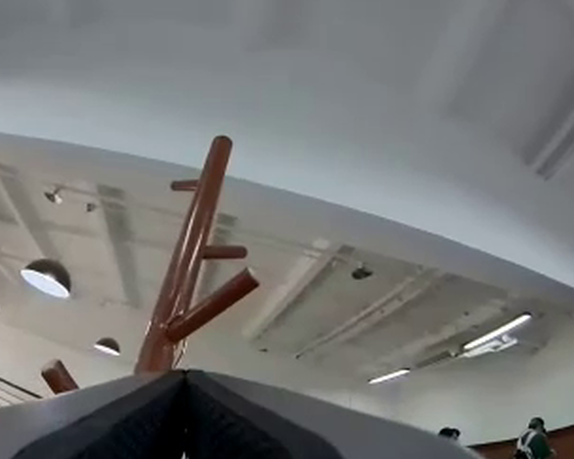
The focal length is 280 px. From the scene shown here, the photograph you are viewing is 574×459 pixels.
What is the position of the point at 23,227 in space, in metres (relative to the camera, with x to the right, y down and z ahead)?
(-4.132, -0.037, 3.262)

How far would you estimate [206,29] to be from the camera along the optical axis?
5.367ft

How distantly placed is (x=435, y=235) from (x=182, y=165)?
1164mm

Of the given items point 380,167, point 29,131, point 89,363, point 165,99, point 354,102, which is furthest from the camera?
point 89,363

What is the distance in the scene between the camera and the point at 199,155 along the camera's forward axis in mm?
1110

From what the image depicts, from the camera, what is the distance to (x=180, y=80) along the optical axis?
4.510 ft

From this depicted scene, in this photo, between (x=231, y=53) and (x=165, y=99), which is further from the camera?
(x=231, y=53)

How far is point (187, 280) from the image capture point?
0.286 metres

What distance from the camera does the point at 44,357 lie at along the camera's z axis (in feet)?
14.302

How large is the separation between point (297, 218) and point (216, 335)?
538.3 cm

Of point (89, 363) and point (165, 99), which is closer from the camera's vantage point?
point (165, 99)

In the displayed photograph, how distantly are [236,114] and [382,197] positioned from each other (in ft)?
2.578

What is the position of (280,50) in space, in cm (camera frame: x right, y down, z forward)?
(1.8, -117.2, 174.6)

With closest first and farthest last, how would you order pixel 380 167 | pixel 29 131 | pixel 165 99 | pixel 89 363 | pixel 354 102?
pixel 29 131 → pixel 165 99 → pixel 380 167 → pixel 354 102 → pixel 89 363

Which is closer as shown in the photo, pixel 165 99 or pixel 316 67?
pixel 165 99

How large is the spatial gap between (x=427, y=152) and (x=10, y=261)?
263.38 inches

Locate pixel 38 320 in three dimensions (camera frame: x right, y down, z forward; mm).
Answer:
(-5200, 2068, 4429)

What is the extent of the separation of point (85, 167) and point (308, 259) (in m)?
3.302

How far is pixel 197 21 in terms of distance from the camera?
1612 millimetres

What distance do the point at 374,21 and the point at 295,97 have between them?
0.830 m

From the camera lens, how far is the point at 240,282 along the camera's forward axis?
24.3 centimetres

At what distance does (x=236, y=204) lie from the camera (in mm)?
1213

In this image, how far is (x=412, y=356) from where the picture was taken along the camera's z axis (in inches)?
225.70
